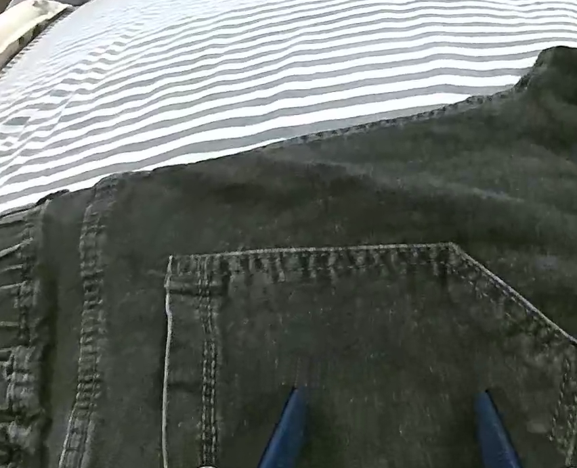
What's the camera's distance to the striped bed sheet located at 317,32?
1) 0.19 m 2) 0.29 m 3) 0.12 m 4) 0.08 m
2)
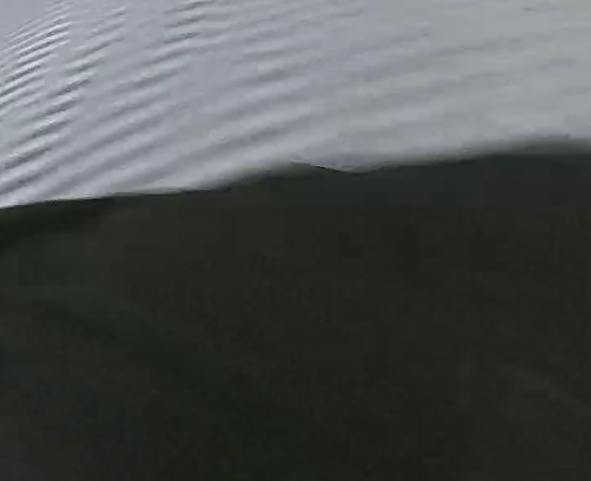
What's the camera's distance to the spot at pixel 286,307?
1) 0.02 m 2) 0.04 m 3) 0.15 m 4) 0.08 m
3)
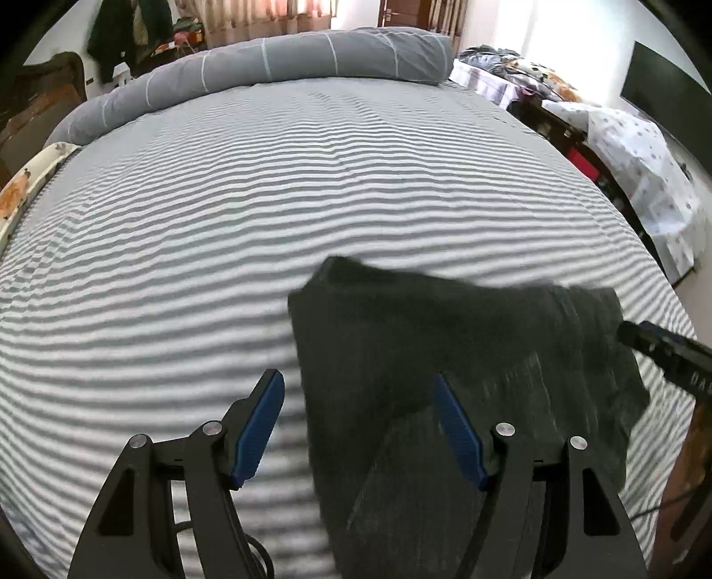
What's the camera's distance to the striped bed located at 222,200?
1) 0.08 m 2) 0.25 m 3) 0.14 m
2)
